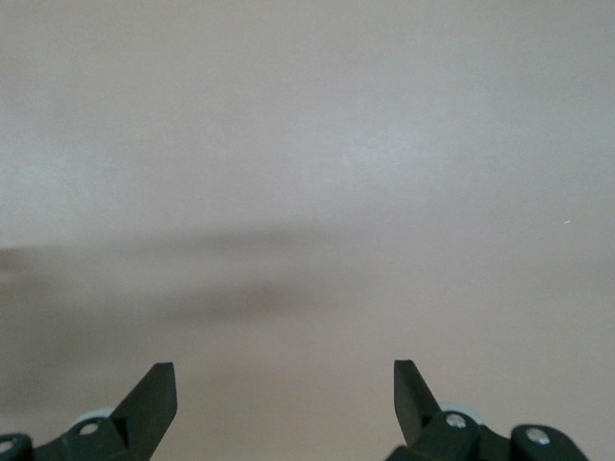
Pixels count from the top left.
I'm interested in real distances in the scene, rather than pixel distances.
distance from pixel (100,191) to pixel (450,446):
55.0 cm
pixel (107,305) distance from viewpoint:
53.8 cm
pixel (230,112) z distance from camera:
50.6 cm
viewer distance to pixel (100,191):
52.0 cm
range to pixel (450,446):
9.5 cm
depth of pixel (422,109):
49.8 cm
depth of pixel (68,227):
52.6 cm
